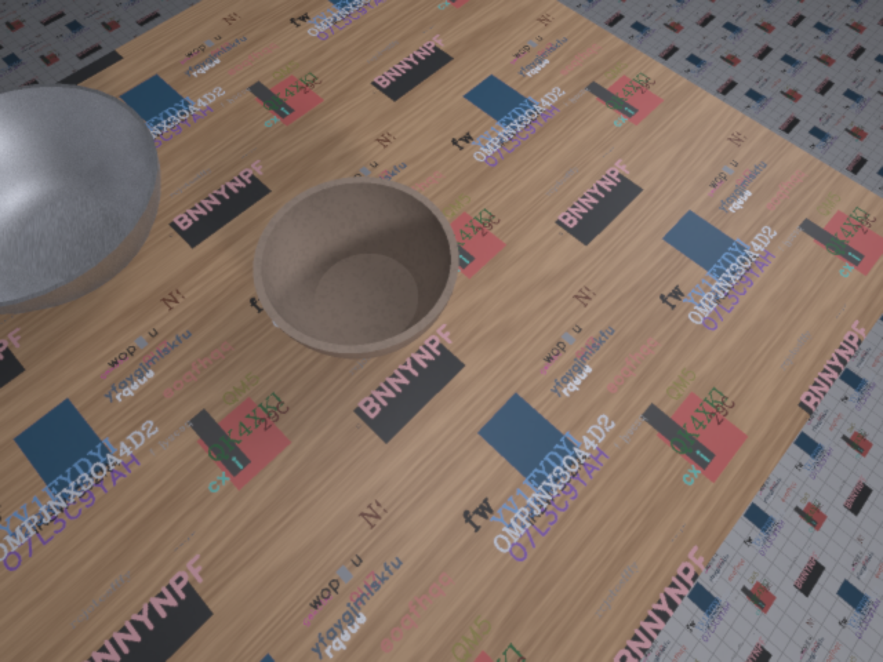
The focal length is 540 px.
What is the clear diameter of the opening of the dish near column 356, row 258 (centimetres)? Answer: approximately 11 centimeters
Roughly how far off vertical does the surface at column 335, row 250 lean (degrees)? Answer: approximately 32°
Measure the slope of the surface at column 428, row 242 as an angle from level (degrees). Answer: approximately 68°
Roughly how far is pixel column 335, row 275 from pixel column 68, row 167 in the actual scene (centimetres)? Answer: approximately 22 centimeters
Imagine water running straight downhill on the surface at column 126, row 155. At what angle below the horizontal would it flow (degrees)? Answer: approximately 52°
